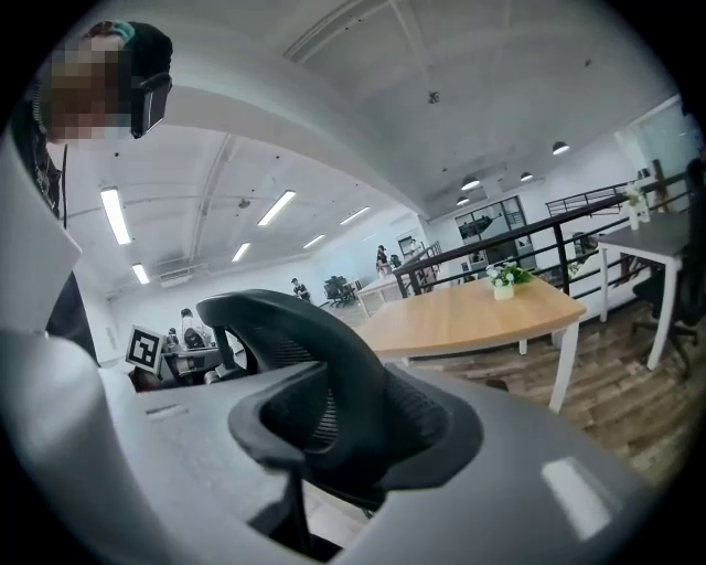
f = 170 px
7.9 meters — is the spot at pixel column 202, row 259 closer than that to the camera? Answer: yes
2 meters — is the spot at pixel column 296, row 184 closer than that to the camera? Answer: no
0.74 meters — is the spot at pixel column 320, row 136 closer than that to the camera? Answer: no
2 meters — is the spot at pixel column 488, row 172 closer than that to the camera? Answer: no
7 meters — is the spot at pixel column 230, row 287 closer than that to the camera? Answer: yes
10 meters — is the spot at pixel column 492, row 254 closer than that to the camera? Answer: yes
